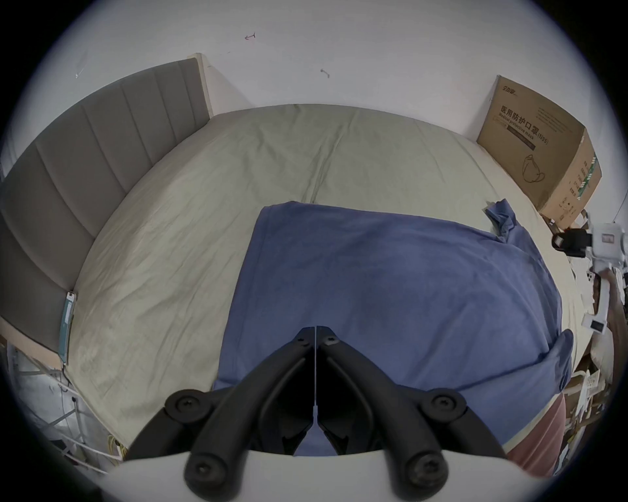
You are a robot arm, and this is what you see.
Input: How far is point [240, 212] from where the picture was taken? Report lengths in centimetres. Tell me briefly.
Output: Around 26.8 centimeters.
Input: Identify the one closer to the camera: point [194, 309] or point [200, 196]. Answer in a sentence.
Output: Point [194, 309] is nearer.
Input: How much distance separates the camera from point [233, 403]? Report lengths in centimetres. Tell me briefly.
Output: 4.3 centimeters from the camera.
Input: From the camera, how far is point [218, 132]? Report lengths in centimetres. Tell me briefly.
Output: About 50.3 centimeters.
